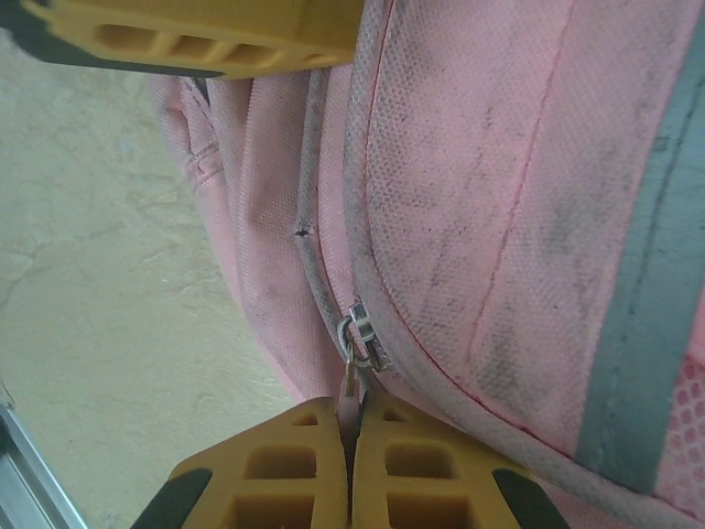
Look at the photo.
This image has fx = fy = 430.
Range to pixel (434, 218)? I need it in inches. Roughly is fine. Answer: 3 in from the camera.
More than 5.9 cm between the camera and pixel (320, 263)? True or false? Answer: true
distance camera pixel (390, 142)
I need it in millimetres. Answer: Close to 83 mm.
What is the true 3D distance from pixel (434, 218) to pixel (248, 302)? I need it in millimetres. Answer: Best guess: 60 mm.
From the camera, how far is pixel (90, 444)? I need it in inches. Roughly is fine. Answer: Depth: 8 in.
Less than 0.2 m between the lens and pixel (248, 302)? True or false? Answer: true
